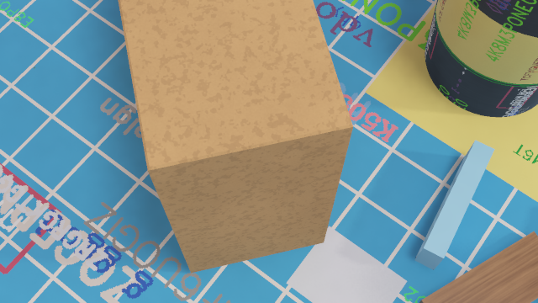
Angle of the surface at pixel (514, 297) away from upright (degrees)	90 degrees
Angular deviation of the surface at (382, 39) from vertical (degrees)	90 degrees
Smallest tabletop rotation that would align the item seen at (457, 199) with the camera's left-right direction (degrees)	61 degrees
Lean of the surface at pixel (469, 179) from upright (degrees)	90 degrees
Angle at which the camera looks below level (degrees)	66 degrees
